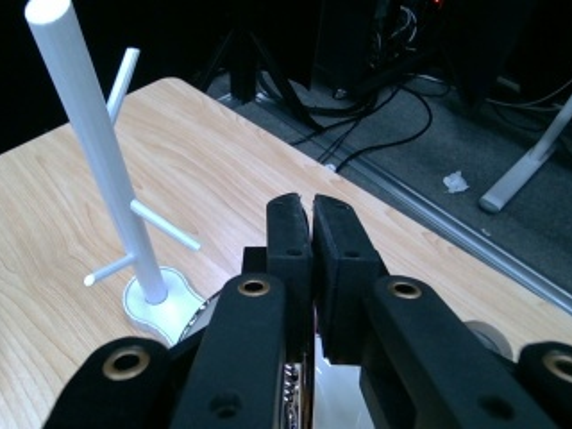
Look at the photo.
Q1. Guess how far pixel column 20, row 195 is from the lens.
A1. Pixel column 20, row 195 sits 43.2 cm from the camera.

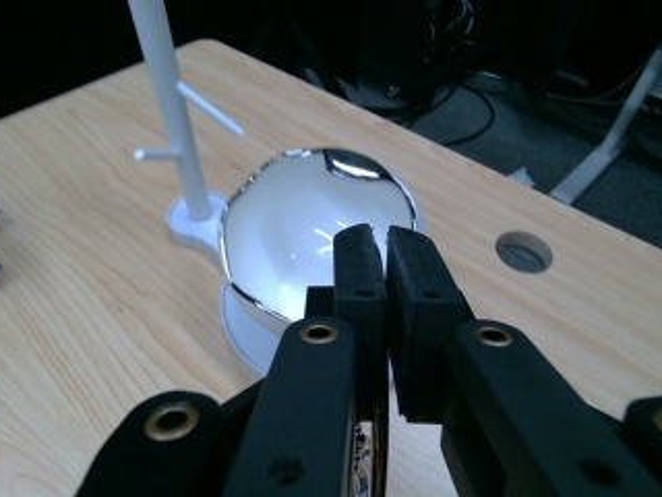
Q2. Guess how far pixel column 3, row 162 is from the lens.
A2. Pixel column 3, row 162 sits 47.7 cm from the camera.

